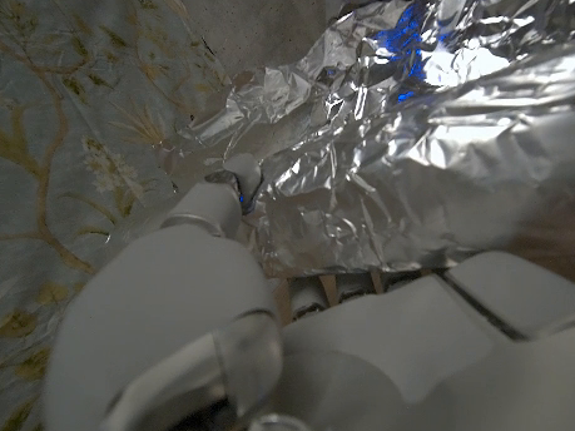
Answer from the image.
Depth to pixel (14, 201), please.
The range from the camera to pixel (14, 201) is 36.0 cm.
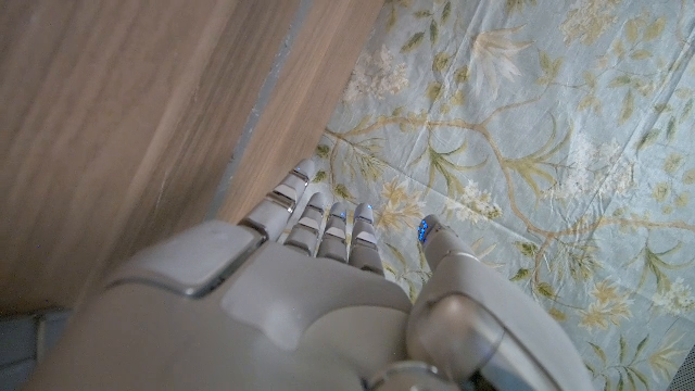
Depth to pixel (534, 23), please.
The range from the camera to pixel (534, 23) is 41.5 cm.
